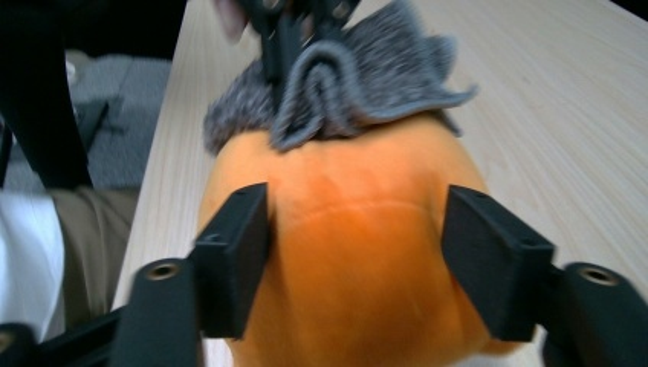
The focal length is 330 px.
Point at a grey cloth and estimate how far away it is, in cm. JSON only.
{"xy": [366, 81], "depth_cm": 13.1}
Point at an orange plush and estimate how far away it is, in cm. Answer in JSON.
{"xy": [362, 303], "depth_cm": 10.2}
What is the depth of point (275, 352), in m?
0.089
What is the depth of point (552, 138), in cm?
27.3
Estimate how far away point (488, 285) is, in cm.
7.3
